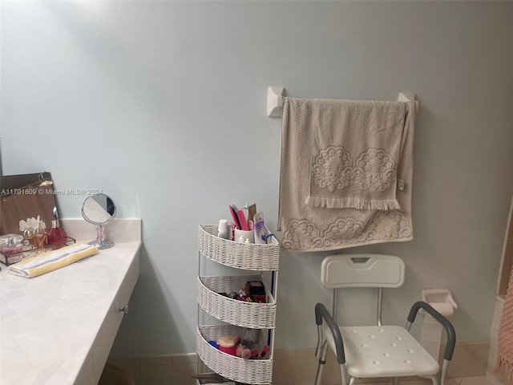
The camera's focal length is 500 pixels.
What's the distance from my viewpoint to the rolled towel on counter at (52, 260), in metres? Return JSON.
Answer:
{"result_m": 1.91}
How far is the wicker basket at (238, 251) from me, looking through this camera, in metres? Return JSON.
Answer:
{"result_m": 1.96}
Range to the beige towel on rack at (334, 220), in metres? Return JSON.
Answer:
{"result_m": 2.25}
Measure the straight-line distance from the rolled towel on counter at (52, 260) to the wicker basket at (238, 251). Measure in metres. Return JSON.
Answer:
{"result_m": 0.71}
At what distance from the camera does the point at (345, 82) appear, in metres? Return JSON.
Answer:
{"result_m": 2.24}
